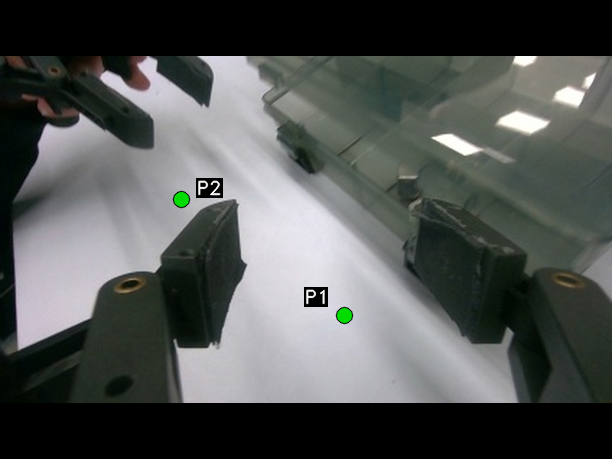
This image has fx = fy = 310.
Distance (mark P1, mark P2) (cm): 16.4
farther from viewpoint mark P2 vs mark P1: mark P2
